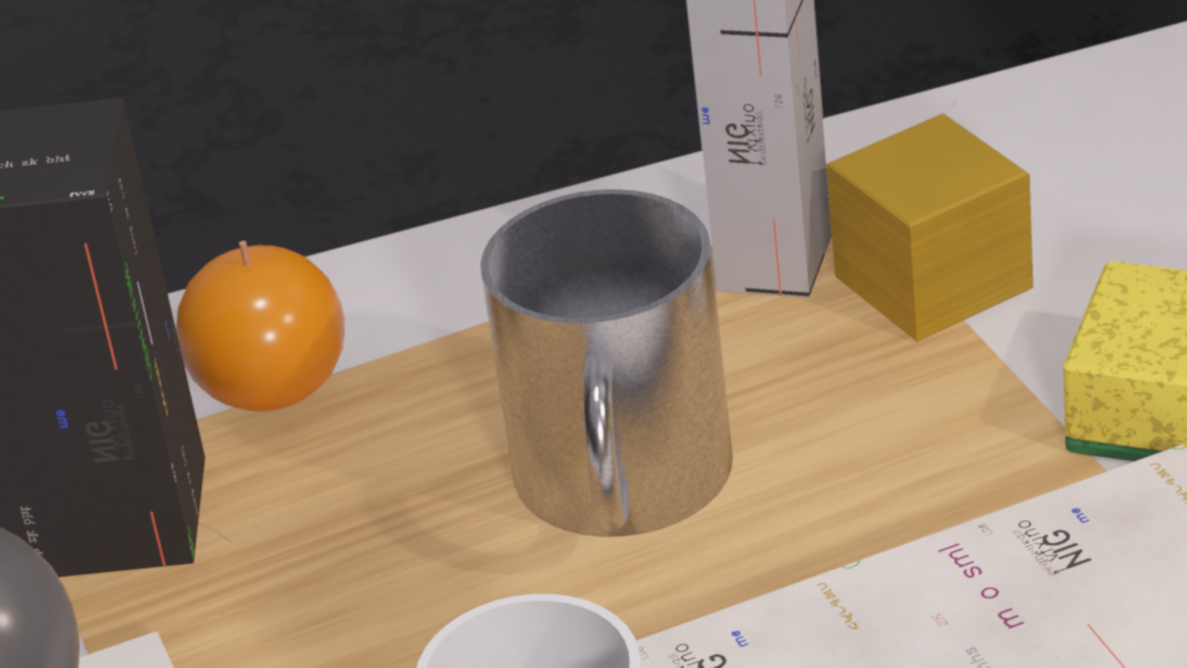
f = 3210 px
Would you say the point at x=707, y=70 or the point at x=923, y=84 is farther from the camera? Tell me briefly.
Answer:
Looks like the point at x=923, y=84.
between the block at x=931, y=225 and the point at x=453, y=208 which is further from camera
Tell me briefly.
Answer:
The point at x=453, y=208, it's more distant.
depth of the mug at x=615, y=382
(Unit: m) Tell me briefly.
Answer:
Looks like 1.12 m.
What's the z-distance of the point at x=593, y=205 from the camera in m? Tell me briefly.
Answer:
I'd say 1.17 m.
